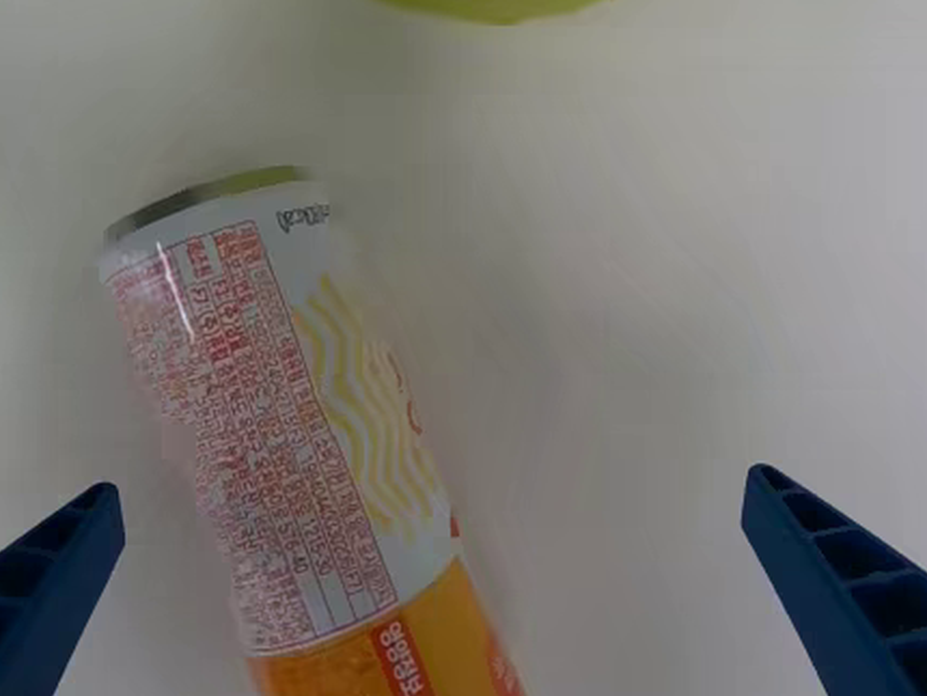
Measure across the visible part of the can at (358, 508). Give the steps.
True size ≈ 4.5 cm
Opposite edges: (225, 557), (440, 479)
Size in pixels = √((440 - 225)² + (557 - 479)²) = 229 px
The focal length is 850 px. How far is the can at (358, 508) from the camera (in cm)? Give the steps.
Distance from the camera = focal length × true size / size in pixels = 850 × 4.5 / 229 = 16.7 cm
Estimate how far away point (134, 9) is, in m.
0.213
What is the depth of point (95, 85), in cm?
20.9
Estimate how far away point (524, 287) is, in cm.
22.2
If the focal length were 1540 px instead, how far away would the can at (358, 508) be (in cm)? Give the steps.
Distance from the camera = focal length × true size / size in pixels = 1540 × 4.5 / 229 = 30.3 cm
